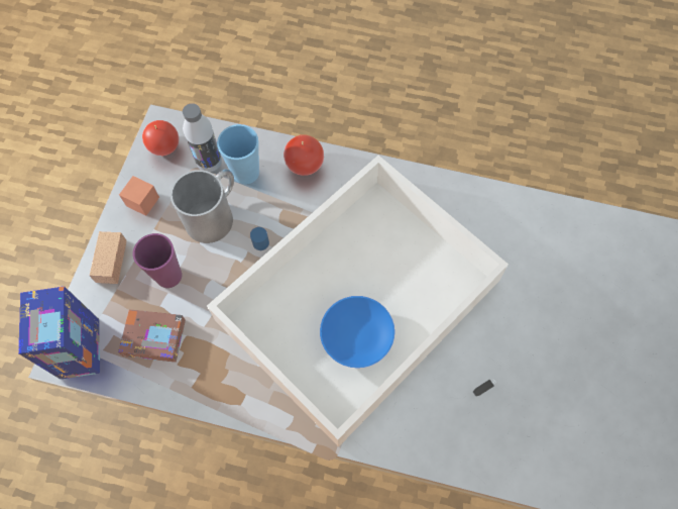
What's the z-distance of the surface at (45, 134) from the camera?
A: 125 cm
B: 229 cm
B: 229 cm
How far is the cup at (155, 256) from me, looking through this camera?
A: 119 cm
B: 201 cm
A: 119 cm
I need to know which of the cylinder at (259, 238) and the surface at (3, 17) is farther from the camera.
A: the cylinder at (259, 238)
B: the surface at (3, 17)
B: the surface at (3, 17)
